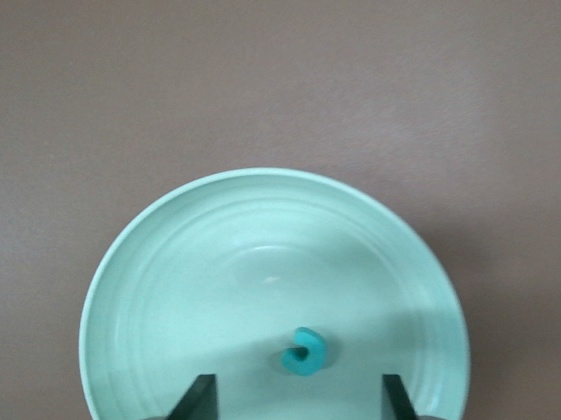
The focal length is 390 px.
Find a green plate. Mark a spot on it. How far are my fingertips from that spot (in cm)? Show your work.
Where the fingertips would meet: at (298, 390), depth ≈ 16.4 cm
Green plate: at (151, 251), depth ≈ 20.2 cm
Ahead = object depth − fingertip depth = 20.2 − 16.4 = 3.8 cm
Right of the fingertips ≈ -7.9 cm
Down from the fingertips ≈ -5.9 cm
Straight-line distance = √(ahead² + right² + down²) = √(3.8² + (-7.9)² + (-5.9)²) = 10.6 cm
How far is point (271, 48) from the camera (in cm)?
20.1
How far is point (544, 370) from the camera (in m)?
0.210
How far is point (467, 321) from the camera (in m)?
0.210
